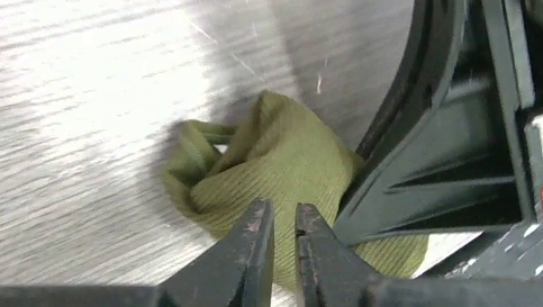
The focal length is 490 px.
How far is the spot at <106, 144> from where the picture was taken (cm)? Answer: 18.3
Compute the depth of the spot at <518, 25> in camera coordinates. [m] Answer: 0.137
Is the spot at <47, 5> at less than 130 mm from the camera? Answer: no
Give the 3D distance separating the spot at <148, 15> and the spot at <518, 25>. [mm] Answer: 131
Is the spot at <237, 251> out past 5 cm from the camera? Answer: yes
